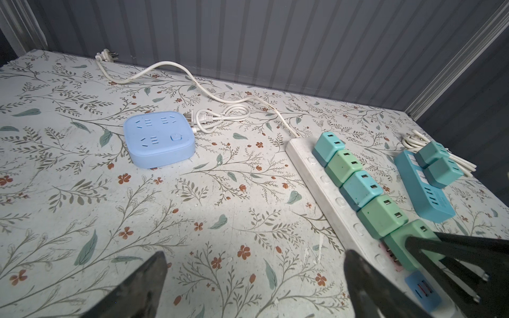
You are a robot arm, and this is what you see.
> Looking from the bottom of the picture upward, is the light-blue socket block seen at 442,172 seen later than the white power strip?
Yes.
> With pixel x growing to the right, is the x of the white power strip minus the x of the light-blue socket block seen at 442,172 positive or negative?
Negative.
> Taking the top-left corner as the origin, which would have the maximum y pixel coordinate, the light-blue socket block seen at 442,172 or the white power strip?
The white power strip.
> If the left half of the photo were blacked out, could you still see the white power strip?
Yes.
> If this photo were printed on thin paper and viewed from the printed side, on which side would the blue square socket block seen at 432,206 be: right or left?
Right.
